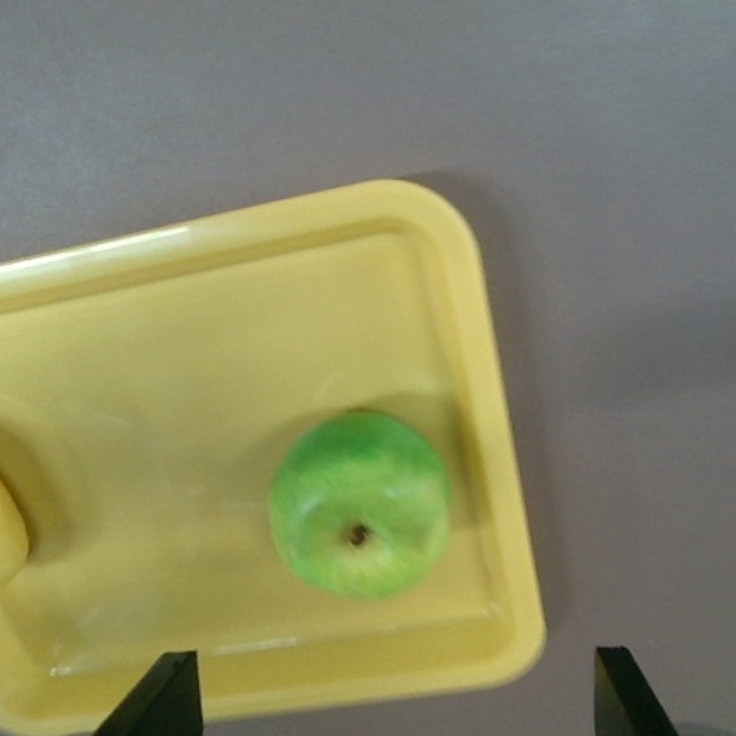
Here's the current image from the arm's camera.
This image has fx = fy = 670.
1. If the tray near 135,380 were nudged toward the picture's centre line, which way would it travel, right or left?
Right
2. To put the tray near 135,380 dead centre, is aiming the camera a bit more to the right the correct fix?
No
